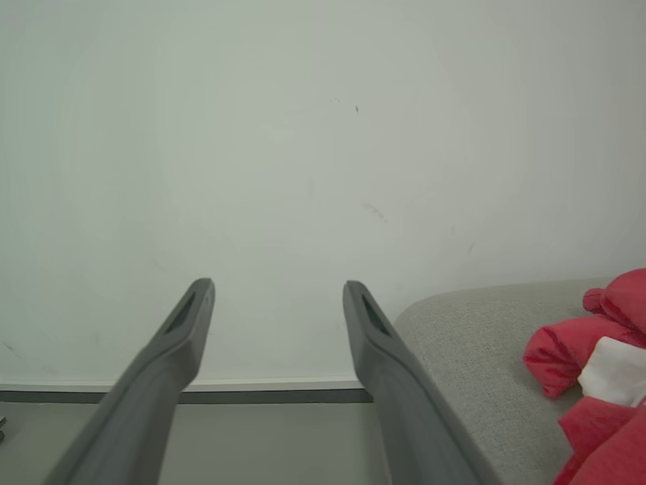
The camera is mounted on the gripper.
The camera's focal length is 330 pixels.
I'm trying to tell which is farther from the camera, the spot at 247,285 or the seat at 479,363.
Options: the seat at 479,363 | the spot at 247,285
the spot at 247,285
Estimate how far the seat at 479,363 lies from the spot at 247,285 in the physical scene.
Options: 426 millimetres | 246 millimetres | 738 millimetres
426 millimetres
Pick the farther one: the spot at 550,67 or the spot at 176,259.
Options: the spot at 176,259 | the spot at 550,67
the spot at 176,259
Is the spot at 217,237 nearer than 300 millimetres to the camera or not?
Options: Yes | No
No
